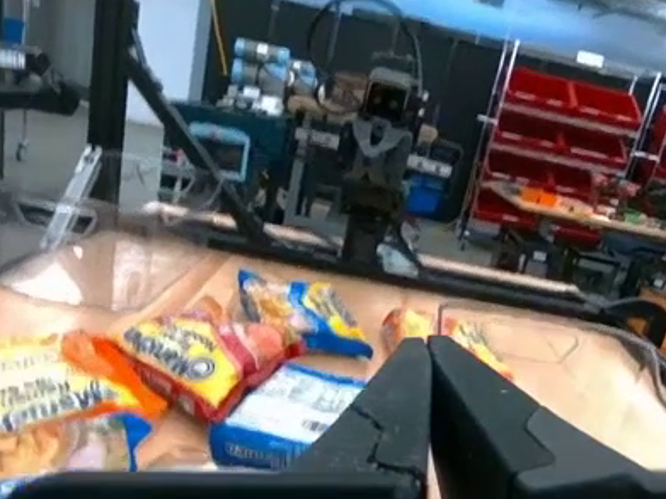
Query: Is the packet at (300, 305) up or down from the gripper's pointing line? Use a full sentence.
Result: To aim directly at the packet at (300, 305), the end effector must shift, in its own frame, down.
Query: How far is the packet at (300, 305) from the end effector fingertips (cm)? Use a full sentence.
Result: From the end effector fingertips to the packet at (300, 305) it is 45.0 cm.
